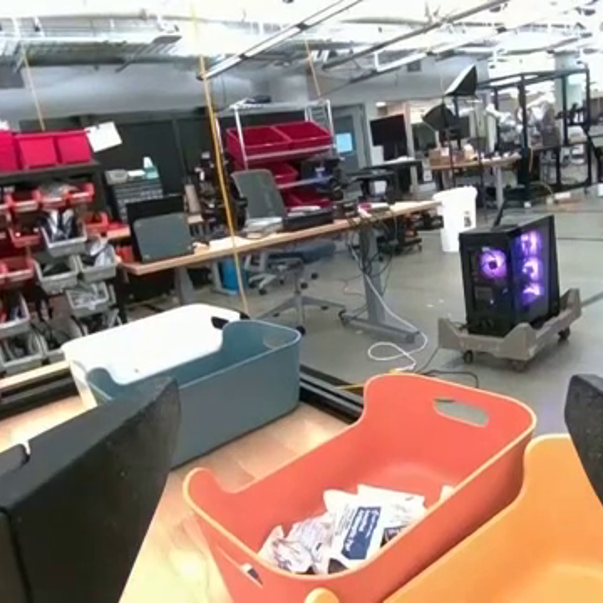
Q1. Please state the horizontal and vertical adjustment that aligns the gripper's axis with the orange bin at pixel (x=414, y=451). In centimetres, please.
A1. Move 6.7 cm right and 21.1 cm down.

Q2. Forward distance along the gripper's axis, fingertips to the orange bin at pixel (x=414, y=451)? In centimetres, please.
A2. Estimated 27.4 cm.

